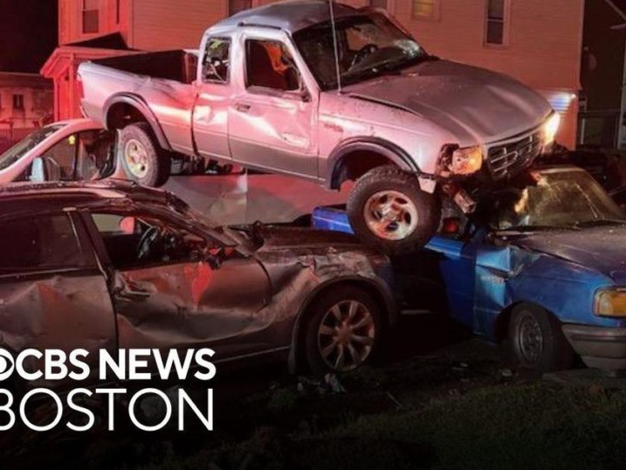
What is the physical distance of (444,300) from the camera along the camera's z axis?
7.03 meters

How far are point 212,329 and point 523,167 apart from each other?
112 inches

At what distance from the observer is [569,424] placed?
4827mm

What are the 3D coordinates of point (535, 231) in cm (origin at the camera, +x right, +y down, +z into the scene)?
(176, -3, 675)

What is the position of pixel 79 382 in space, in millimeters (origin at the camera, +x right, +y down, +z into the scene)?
(-1390, 875, 4890)

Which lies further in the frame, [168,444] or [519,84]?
[519,84]

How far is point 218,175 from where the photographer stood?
968 centimetres

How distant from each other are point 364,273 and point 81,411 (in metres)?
2.26

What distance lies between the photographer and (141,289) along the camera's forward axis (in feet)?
16.7

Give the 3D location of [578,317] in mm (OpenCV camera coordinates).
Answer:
(1786, 557, 5751)

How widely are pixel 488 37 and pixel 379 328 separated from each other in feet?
50.1

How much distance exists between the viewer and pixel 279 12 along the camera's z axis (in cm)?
744

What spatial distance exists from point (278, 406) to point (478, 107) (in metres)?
2.77

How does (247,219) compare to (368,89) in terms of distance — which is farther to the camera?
(247,219)

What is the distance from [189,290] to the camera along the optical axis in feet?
17.3

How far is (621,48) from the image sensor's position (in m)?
36.9

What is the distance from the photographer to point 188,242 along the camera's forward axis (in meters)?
5.54

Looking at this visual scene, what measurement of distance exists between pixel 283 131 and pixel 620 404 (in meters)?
3.48

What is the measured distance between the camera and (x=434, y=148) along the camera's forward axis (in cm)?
622

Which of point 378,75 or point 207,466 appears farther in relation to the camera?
point 378,75

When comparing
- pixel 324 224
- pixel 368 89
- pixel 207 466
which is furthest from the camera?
pixel 324 224

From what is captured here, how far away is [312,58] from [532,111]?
6.04 ft

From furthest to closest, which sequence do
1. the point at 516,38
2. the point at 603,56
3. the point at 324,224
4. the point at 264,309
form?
the point at 603,56 → the point at 516,38 → the point at 324,224 → the point at 264,309
